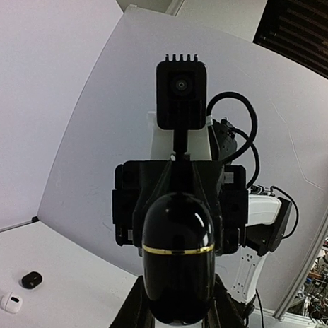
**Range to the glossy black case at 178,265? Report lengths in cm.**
6.6 centimeters.

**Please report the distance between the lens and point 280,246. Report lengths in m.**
0.765 meters.

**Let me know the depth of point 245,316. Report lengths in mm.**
536 millimeters.

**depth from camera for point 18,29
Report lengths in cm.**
46.3 centimeters.

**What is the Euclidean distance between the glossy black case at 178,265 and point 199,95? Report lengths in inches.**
5.1 inches.

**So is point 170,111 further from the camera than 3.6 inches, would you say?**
Yep.

